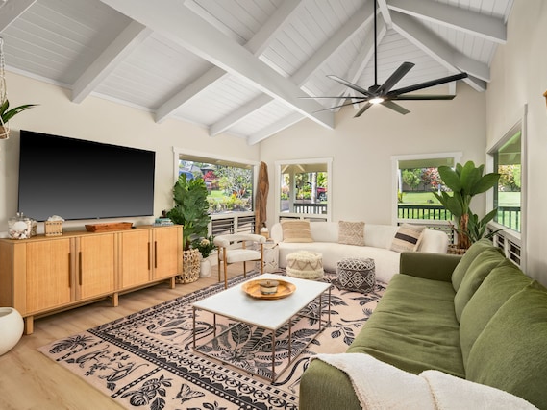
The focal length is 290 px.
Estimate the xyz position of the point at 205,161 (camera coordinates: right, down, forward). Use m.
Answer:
(-1.28, -0.81, 5.38)

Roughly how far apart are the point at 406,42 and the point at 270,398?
4489 millimetres

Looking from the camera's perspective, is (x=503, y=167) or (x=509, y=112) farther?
(x=503, y=167)

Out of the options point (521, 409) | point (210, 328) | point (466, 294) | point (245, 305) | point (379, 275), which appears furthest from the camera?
point (379, 275)

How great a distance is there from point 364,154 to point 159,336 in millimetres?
4544

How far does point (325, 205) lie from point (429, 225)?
1.97 metres

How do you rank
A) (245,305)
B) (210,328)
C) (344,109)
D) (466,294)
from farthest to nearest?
(344,109) → (210,328) → (245,305) → (466,294)

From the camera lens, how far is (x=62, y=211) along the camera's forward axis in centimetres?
316

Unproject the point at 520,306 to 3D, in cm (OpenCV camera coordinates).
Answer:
(99, 41, 116)

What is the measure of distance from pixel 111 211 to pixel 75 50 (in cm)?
183

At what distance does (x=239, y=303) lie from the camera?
93.4 inches

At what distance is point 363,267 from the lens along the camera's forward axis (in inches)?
151

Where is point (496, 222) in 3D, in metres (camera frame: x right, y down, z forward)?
(2.91, 0.23, 3.80)

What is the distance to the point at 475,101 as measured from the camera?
179 inches

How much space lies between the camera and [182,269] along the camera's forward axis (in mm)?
4132

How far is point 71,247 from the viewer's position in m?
2.93

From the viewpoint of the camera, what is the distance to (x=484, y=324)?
54.1 inches

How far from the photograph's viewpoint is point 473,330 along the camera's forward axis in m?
1.43

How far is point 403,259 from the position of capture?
3071mm

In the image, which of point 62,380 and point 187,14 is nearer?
point 62,380

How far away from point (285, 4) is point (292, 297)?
9.63 ft

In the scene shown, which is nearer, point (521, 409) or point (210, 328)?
point (521, 409)

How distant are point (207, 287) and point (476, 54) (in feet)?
15.4
